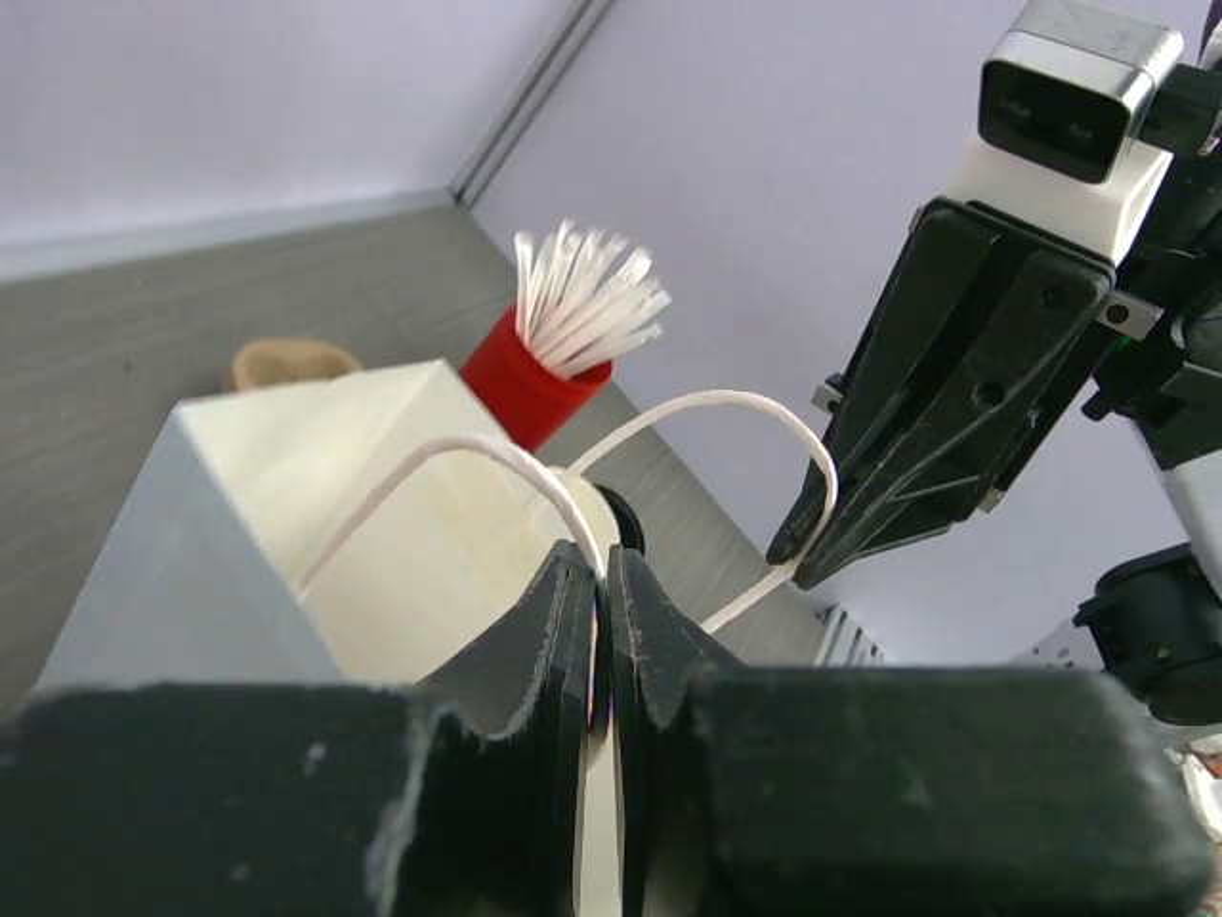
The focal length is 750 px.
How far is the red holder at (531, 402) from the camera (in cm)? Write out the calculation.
True span ≈ 9.6 cm
Edges: (492, 331), (573, 412)
Apparent span = √((573 - 492)² + (412 - 331)²) = 115 px
Depth = focal length × true span / apparent span = 750 × 9.6 / 115 = 62.6 cm
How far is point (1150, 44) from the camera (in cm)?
18.9
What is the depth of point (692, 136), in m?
0.826
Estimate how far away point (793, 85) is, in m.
0.761
